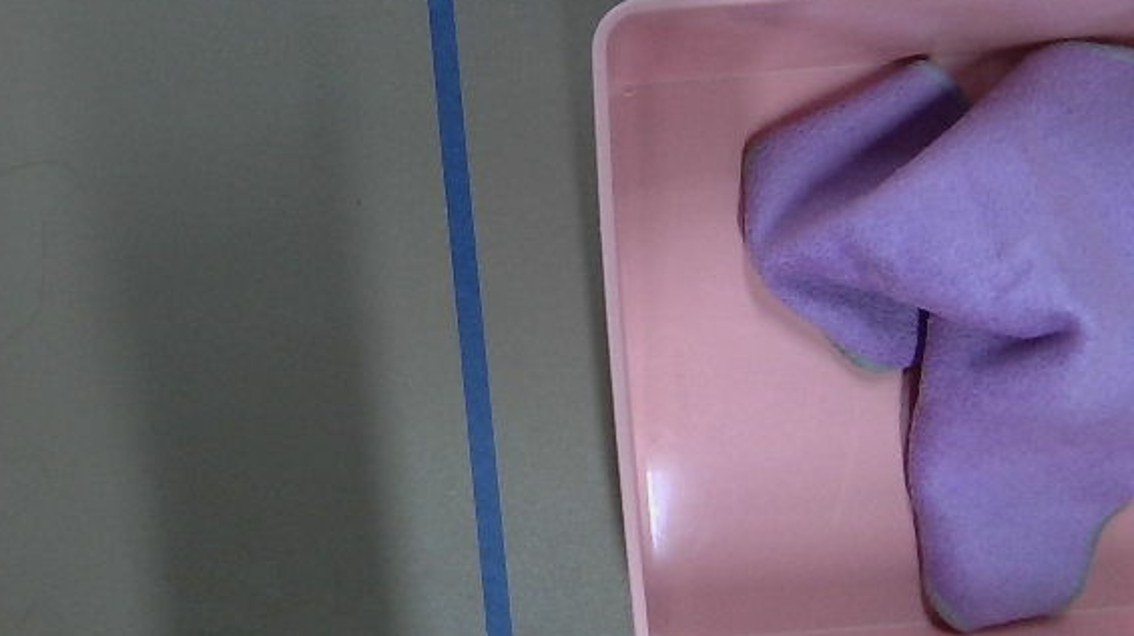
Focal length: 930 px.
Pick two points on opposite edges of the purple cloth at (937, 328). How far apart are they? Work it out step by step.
Actual span ≈ 21.1 cm
Edge pixels: (937, 67), (937, 616)
Apparent span = 616 - 67 = 549 px
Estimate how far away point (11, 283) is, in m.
0.374
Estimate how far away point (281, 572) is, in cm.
37.2
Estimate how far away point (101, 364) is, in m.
0.373
